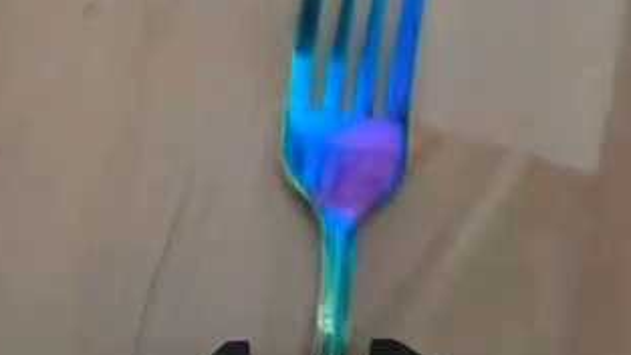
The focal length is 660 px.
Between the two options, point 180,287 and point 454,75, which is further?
point 454,75

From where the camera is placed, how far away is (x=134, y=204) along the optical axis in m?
0.12

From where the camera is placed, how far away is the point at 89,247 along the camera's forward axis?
0.369ft

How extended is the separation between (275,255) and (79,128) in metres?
0.04

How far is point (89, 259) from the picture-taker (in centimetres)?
11.2

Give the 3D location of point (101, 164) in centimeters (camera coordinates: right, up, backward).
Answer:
(-3.9, 0.2, -11.8)

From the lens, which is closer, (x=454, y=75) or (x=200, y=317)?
(x=200, y=317)

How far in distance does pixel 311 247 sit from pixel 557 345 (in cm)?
4.6

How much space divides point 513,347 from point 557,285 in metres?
0.01

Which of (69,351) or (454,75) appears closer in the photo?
(69,351)

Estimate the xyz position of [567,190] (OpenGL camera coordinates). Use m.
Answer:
(0.047, -0.003, -0.127)

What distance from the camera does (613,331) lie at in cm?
11.8

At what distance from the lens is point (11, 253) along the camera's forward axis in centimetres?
11.0

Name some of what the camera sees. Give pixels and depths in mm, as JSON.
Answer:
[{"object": "iridescent blue-purple fork", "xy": [353, 130], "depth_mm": 121}]

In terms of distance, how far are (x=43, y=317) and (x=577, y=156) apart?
10.2cm

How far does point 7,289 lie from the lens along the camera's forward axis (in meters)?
0.11

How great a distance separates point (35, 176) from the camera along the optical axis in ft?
0.38

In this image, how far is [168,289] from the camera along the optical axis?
11.1cm
